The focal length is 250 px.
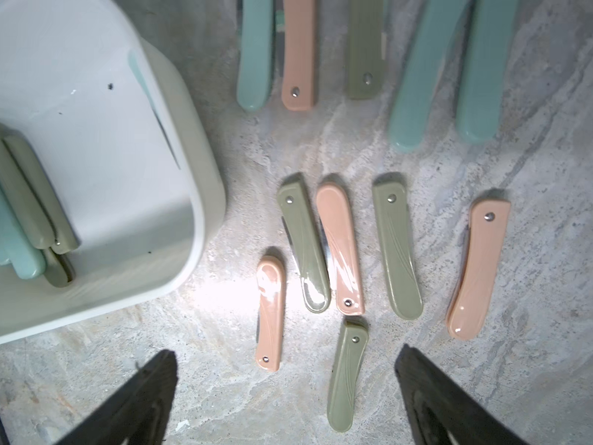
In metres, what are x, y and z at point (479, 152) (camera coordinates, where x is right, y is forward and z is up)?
(0.121, 0.174, 0.044)

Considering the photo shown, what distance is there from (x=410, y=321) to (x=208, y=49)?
0.244 m

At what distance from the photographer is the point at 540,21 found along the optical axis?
154 mm

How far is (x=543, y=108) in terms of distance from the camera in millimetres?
165

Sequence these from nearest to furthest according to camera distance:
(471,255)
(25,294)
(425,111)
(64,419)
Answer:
1. (425,111)
2. (471,255)
3. (25,294)
4. (64,419)

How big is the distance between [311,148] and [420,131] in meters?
0.070

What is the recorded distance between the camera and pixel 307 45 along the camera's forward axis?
15.9 cm

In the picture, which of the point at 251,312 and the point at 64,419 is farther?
the point at 64,419

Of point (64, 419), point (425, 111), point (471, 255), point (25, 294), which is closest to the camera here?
point (425, 111)

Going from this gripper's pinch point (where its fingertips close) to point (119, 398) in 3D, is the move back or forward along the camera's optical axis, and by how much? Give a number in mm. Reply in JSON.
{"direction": "back", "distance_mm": 28}

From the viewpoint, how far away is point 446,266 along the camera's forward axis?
0.196m

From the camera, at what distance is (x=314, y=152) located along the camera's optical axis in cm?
18.1

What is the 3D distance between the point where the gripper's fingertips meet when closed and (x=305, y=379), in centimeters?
16.1

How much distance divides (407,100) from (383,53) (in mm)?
30

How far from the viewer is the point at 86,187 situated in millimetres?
199

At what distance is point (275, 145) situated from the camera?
7.15 inches

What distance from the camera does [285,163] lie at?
185mm

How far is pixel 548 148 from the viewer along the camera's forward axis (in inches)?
6.75

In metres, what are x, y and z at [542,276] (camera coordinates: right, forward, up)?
(0.178, 0.193, -0.037)

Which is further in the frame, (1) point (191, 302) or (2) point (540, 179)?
(1) point (191, 302)

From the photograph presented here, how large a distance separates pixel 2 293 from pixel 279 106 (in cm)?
28.8

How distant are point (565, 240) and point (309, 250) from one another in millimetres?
177

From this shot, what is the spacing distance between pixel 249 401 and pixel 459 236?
0.762 feet

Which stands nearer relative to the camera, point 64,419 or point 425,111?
point 425,111

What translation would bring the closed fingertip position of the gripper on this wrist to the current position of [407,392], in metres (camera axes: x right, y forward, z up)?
(0.047, 0.003, -0.011)

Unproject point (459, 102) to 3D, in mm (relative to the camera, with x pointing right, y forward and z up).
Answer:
(102, 163, 71)

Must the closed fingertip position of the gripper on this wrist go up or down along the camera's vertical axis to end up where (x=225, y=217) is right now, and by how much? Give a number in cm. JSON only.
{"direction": "up", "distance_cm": 5.4}
